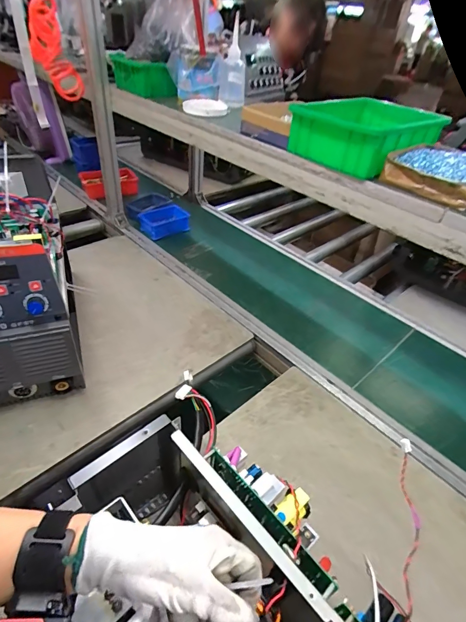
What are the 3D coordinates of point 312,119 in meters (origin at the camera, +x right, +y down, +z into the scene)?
(0.130, -0.312, 0.572)

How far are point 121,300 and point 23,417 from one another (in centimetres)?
34.2

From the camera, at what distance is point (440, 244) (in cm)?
50.2

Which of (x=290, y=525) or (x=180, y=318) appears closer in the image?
(x=290, y=525)

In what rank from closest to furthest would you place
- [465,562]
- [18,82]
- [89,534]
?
[89,534]
[465,562]
[18,82]

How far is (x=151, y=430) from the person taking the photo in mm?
410

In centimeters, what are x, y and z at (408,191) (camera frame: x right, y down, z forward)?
(25.8, -17.5, 51.6)

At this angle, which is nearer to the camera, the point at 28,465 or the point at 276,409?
the point at 28,465

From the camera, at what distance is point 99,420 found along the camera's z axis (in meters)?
0.62

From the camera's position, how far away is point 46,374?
1.935ft

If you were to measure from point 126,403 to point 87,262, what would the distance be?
18.89 inches

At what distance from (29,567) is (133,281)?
739 millimetres

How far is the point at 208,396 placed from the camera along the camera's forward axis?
1.39 meters

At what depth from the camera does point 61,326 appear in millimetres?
549

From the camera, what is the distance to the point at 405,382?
77.0 centimetres

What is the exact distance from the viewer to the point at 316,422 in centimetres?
66.6

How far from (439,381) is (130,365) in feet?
2.20

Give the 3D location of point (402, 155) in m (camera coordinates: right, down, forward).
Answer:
(0.265, -0.242, 0.550)

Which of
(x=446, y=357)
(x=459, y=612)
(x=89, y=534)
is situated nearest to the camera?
(x=89, y=534)

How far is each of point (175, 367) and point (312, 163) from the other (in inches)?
18.61

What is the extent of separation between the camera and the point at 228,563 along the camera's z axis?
0.951ft

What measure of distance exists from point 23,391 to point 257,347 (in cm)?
48.6

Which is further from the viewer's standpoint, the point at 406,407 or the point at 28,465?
the point at 406,407
